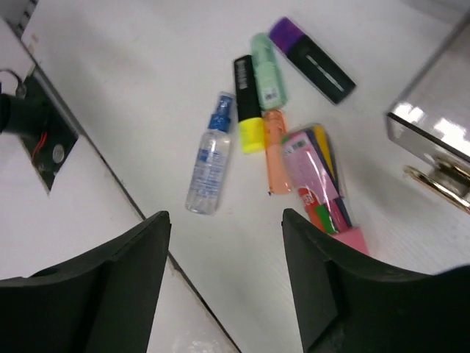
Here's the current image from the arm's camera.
Q: how far are the fingertips from the yellow cap, in inches? Just the number. Answer: 6.5
